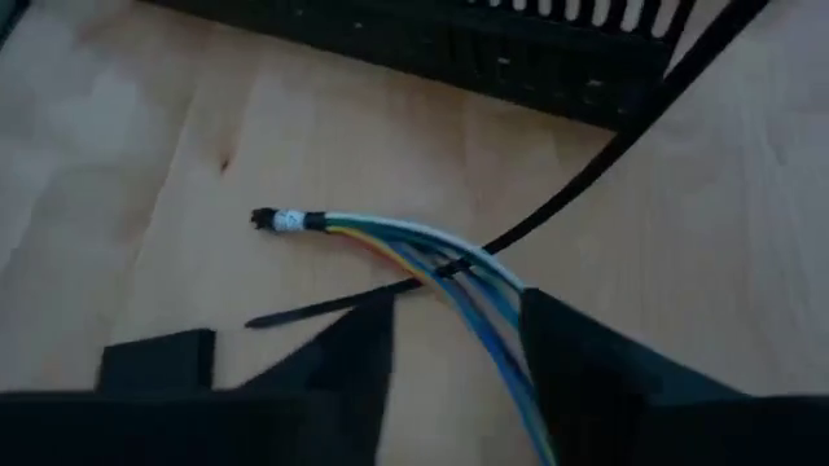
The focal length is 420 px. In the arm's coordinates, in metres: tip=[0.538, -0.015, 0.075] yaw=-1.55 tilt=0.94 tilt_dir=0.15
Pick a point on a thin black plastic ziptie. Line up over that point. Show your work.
Thin black plastic ziptie: at (628, 135)
Where the gripper would land: (474, 372)
Gap right in the picture ≈ 0.077 m
Gap up in the picture ≈ 0.098 m
Picture right, in the arm's axes = (cos(yaw), sin(yaw)) = (cos(-1.55), sin(-1.55)) = (0.021, -1.000)
Picture up, in the arm's axes = (-sin(yaw), cos(yaw)) = (1.000, 0.021)
Move = gap right × picture right + gap up × picture up = 0.077 × (0.021, -1.000) + 0.098 × (1.000, 0.021) = (0.100, -0.075) m
Target = tip + move = (0.538, -0.015) + (0.100, -0.075) = (0.638, -0.090) m
Distance to move = √(0.100² + (-0.075)²) = 0.125 m
Lined up already (within 0.02 m)? 0.125 ≥ 0.02, so no
